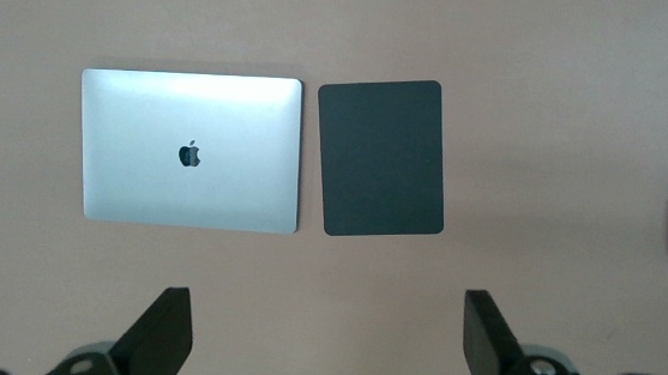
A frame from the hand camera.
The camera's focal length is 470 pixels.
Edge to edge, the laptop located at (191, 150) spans 208 mm.
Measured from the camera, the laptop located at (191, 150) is 634 mm away.
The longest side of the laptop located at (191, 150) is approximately 305 mm.
